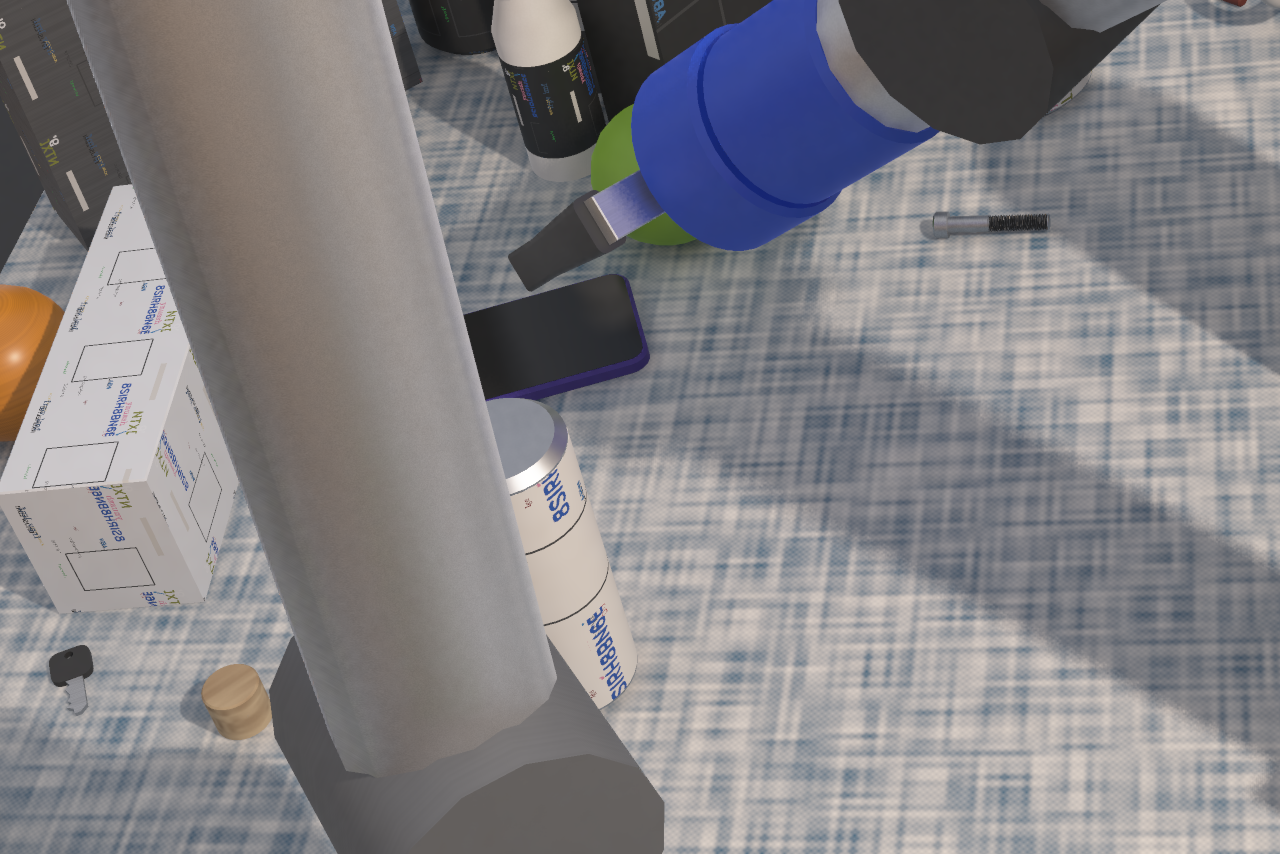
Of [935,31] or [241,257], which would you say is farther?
[935,31]

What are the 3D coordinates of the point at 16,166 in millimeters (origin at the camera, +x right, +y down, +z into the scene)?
(-740, -309, 2874)

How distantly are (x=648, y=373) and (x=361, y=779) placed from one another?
0.45 metres

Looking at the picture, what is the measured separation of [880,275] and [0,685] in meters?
0.44

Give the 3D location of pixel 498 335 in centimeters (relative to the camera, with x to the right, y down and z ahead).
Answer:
(-6.6, -4.3, 113.8)

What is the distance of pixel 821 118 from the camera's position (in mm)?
861

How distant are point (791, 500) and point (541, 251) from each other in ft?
0.55

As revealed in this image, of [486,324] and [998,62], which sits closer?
[998,62]

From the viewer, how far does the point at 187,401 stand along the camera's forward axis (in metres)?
1.06

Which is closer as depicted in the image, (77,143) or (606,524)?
(606,524)

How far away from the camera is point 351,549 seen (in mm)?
611

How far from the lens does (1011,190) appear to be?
45.30 inches

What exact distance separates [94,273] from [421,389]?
1.876ft

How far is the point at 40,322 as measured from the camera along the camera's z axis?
113.4 centimetres

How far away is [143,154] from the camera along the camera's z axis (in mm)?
541

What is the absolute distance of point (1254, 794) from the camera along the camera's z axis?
0.87m

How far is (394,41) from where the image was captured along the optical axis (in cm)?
129.9
